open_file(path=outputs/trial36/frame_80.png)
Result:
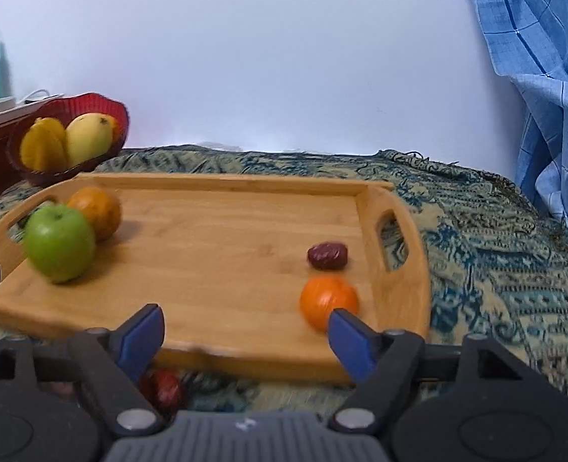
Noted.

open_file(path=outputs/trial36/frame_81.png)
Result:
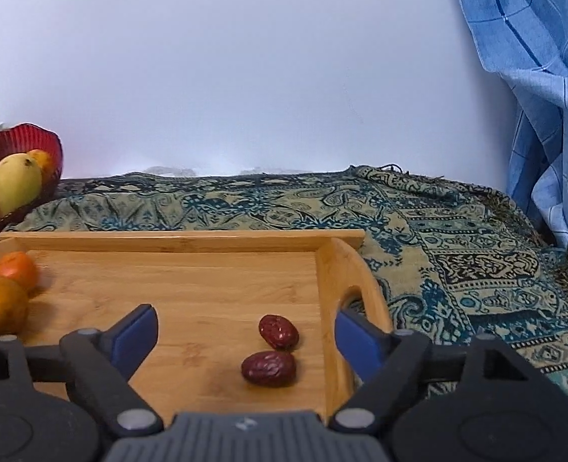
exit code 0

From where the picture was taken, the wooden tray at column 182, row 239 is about 13.0 inches away.
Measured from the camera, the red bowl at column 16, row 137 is 19.9 inches away.
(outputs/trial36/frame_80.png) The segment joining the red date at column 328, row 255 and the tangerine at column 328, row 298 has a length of 2.6 inches.
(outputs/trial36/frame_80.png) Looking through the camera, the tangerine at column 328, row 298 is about 8.6 inches away.
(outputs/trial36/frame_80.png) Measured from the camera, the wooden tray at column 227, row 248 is 12.4 inches away.
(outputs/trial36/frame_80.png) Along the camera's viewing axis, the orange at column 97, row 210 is 11.5 inches out.
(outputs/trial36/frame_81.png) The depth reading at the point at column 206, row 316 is 10.3 inches.
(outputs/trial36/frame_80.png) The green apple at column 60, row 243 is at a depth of 9.4 inches.
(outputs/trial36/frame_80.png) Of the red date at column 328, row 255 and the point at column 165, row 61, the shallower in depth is the red date at column 328, row 255.
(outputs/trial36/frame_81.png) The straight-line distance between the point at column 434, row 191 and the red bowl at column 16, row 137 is 26.2 inches.
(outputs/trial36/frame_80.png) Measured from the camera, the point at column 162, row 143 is 29.8 inches away.
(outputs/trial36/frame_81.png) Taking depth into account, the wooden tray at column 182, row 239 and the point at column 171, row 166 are 14.3 inches apart.
